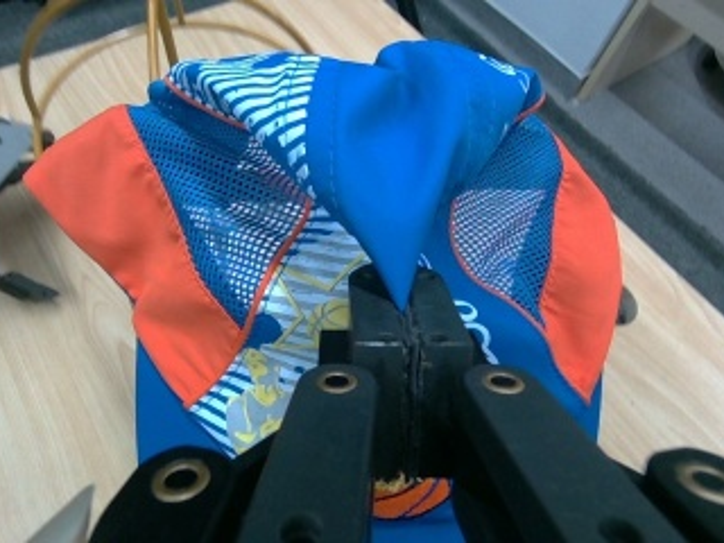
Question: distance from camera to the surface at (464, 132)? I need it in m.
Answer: About 0.113 m

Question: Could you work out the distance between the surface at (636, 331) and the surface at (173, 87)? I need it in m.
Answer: About 0.451 m

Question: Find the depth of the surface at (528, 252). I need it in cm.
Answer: About 14.0 cm

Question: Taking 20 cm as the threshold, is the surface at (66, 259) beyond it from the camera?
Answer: Yes

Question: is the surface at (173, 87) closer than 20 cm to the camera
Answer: Yes

